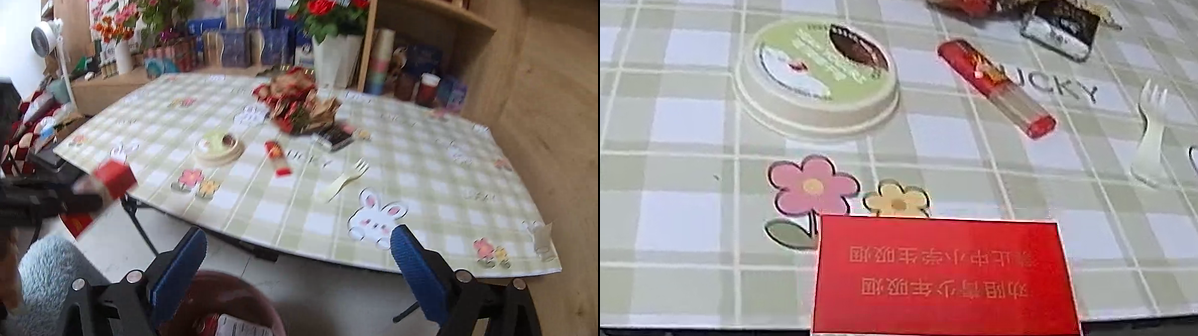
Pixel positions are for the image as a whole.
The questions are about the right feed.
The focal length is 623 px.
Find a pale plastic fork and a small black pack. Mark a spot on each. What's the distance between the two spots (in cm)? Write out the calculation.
Pale plastic fork: at (1152, 144), depth: about 39.4 cm
Small black pack: at (1061, 30), depth: about 41.7 cm
Gap across the image: about 10.1 cm
Depth gap = 41.7 - 39.4 = 2.3 cm
Total distance = sqrt(gap across the image^2 + depth gap^2) = sqrt(10.1^2 + 2.3^2) = 10.4 cm
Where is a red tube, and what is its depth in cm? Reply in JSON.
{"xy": [993, 84], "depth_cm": 36.4}
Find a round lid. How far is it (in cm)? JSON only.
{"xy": [817, 74], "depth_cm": 30.3}
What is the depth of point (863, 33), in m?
0.338
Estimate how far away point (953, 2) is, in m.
0.405
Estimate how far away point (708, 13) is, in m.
0.339
